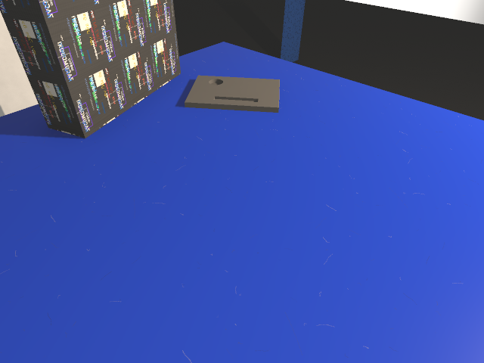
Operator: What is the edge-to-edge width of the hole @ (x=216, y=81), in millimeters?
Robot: 22 millimeters
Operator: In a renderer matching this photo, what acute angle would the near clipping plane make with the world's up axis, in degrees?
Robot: 40°
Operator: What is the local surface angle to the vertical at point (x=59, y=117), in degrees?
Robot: 0°
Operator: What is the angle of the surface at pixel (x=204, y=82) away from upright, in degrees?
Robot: 90°
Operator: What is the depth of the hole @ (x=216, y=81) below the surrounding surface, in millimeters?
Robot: 6 millimeters
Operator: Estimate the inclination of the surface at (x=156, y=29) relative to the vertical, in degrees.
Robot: 0°
